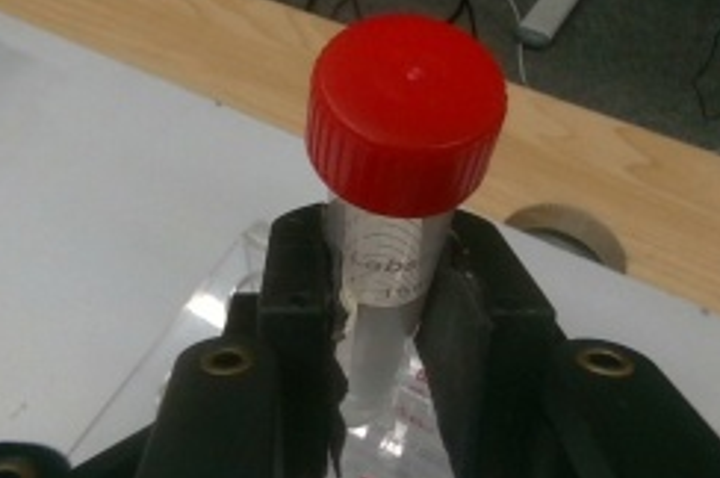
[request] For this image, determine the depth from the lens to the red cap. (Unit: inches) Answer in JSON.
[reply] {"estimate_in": 2.1}
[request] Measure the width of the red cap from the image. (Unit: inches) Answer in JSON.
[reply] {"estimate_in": 0.7}
